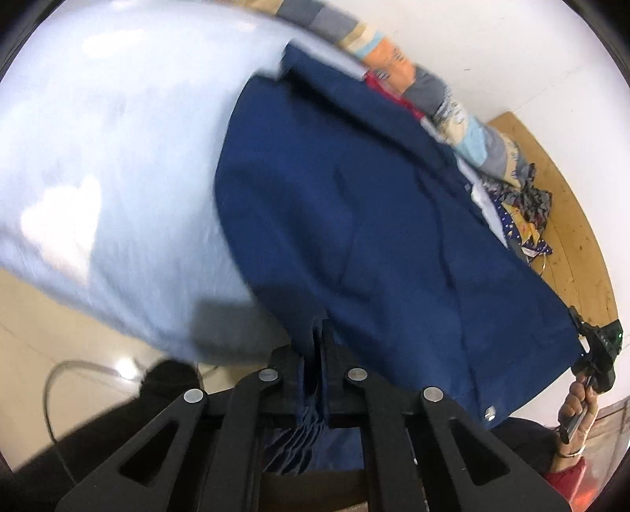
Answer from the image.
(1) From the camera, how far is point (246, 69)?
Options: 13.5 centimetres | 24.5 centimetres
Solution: 24.5 centimetres
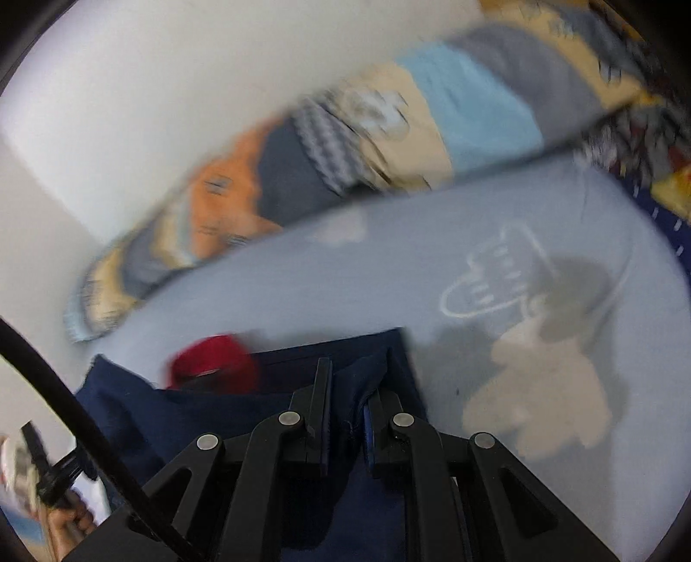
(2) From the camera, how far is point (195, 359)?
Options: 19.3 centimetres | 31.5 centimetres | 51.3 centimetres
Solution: 31.5 centimetres
